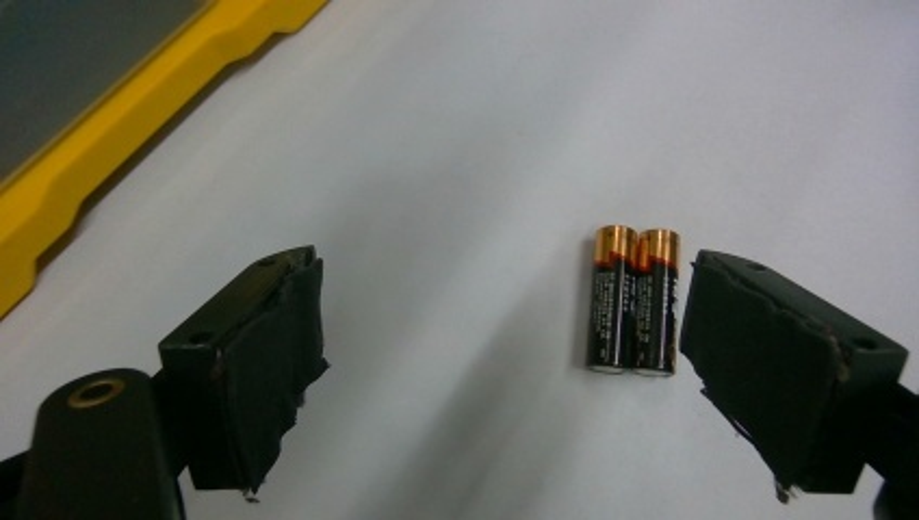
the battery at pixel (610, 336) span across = 1.3 cm.
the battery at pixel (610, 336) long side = 4.9 cm.
